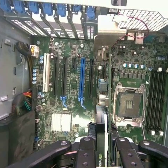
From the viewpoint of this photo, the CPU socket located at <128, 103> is 12.6 in away.
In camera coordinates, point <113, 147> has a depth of 4.1 in.
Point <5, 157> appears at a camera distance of 8.6 in.
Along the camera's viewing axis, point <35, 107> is 12.7 in out.
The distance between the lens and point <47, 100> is 13.0 in.
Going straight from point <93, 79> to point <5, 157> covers 8.5 in.
